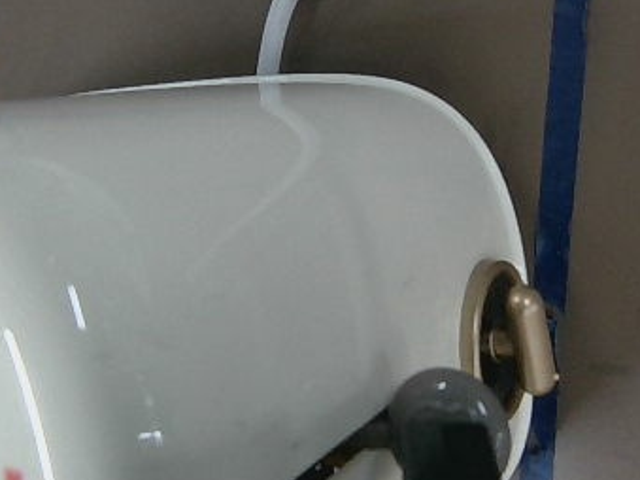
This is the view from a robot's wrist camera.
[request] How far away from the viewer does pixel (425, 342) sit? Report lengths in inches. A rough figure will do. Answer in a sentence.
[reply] The z-distance from the camera to pixel (425, 342) is 7 inches.
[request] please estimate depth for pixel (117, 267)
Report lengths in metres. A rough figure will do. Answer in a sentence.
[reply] Pixel (117, 267) appears at a camera distance of 0.13 metres.
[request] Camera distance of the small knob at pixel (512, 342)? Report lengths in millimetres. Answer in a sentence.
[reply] The camera is separated from the small knob at pixel (512, 342) by 209 millimetres.
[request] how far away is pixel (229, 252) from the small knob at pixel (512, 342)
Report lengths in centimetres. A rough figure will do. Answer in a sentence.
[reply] The segment joining the small knob at pixel (512, 342) and pixel (229, 252) has a length of 9 centimetres.
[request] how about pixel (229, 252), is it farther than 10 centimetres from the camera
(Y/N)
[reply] Y
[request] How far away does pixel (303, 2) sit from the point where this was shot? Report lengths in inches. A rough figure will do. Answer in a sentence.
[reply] Pixel (303, 2) sits 11 inches from the camera.
